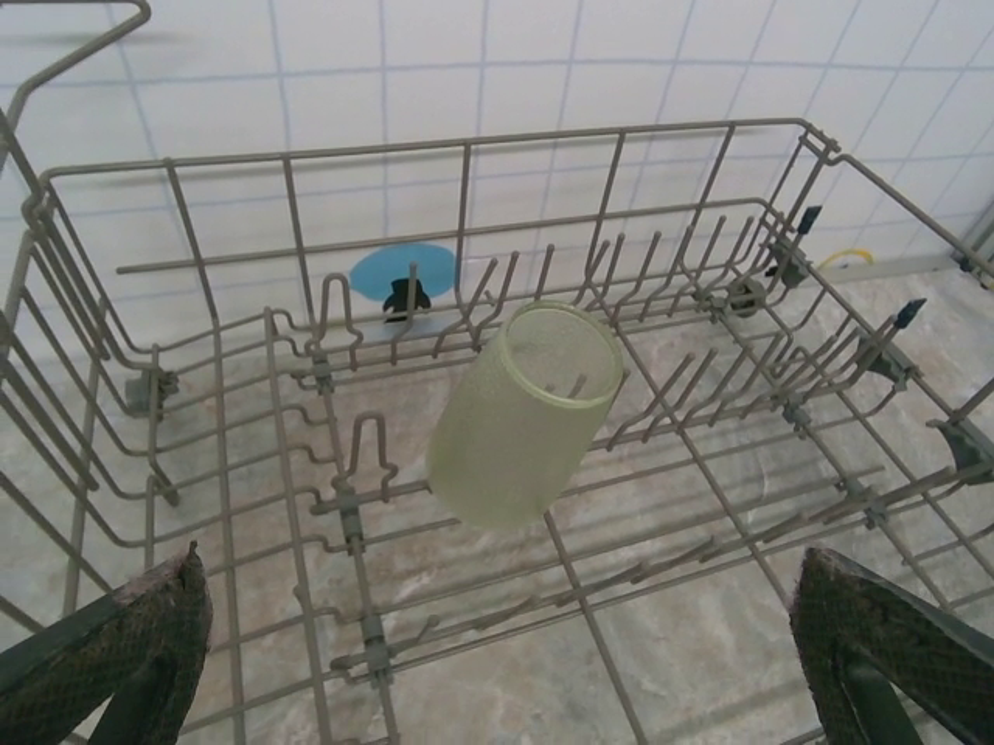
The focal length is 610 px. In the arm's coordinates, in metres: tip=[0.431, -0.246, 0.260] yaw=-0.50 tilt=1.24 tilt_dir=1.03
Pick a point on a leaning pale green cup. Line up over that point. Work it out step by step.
Leaning pale green cup: at (525, 410)
Where the gripper would land: below the image
Error right in the image ≈ 0.023 m
Error up in the image ≈ 0.125 m
Image right, in the arm's axes = (cos(yaw), sin(yaw)) = (cos(-0.50), sin(-0.50)) = (0.878, -0.479)
Image up, in the arm's axes = (-sin(yaw), cos(yaw)) = (0.479, 0.878)
Move = error right * image right + error up * image up = 0.023 * (0.878, -0.479) + 0.125 * (0.479, 0.878) = (0.080, 0.099) m
New position = tip + move = (0.431, -0.246) + (0.080, 0.099) = (0.511, -0.147) m
Length of the move = sqrt(0.080^2 + 0.099^2) = 0.127 m
Lined up before moving (within 0.02 m)? 0.127 >= 0.02, so no
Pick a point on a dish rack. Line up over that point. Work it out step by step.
Dish rack: at (465, 157)
Where the gripper would land: below the image
Error right in the image ≈ -0.011 m
Error up in the image ≈ 0.341 m
Image right, in the arm's axes = (cos(yaw), sin(yaw)) = (cos(-0.50), sin(-0.50)) = (0.878, -0.479)
Image up, in the arm's axes = (-sin(yaw), cos(yaw)) = (0.479, 0.878)
Move = error right * image right + error up * image up = -0.011 * (0.878, -0.479) + 0.341 * (0.479, 0.878) = (0.154, 0.305) m
New position = tip + move = (0.431, -0.246) + (0.154, 0.305) = (0.585, 0.059) m
Length of the move = sqrt(0.154^2 + 0.305^2) = 0.342 m
Lined up before moving (within 0.02 m)? 0.342 >= 0.02, so no
